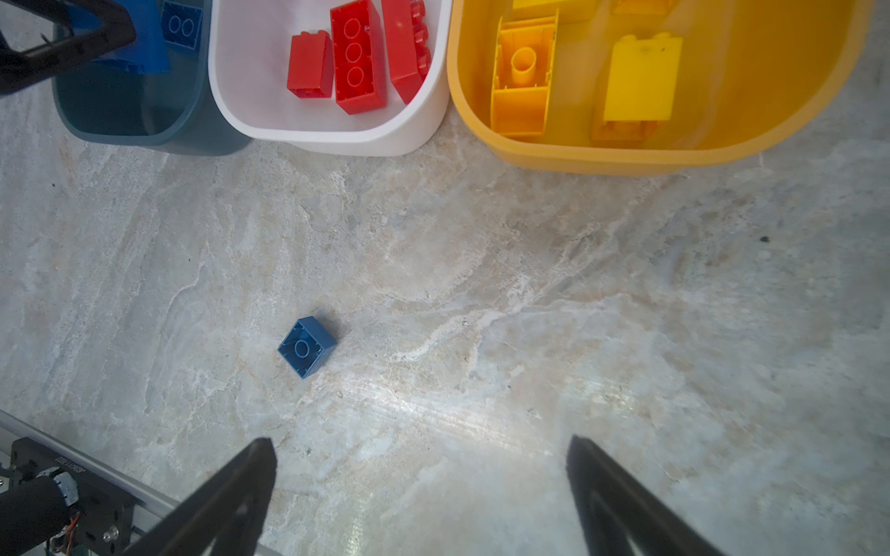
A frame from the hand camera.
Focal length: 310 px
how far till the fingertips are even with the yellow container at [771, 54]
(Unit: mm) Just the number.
120
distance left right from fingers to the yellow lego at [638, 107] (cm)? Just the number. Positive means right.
11.6
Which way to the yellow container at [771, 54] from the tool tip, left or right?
right
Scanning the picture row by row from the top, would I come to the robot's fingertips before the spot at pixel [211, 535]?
yes
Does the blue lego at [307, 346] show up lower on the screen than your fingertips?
no
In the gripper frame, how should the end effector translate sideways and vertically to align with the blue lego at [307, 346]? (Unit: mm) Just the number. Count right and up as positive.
(-90, -71)
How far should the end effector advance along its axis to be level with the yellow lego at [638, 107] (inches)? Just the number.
4.9
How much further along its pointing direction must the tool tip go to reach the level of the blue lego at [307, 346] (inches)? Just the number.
5.5
